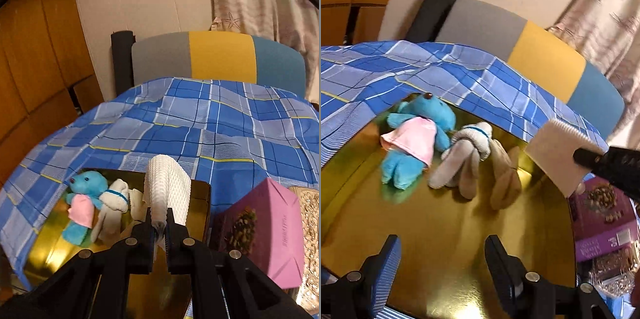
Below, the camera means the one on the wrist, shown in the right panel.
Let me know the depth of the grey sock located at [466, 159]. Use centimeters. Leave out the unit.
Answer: 24.3
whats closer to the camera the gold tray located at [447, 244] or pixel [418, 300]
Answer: pixel [418, 300]
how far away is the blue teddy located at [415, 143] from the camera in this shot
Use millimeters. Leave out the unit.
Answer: 230
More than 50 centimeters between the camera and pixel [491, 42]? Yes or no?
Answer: Yes
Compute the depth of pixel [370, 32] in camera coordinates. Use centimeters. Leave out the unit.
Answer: 92.0
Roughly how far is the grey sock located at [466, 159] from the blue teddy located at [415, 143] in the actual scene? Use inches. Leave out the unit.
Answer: 2.6
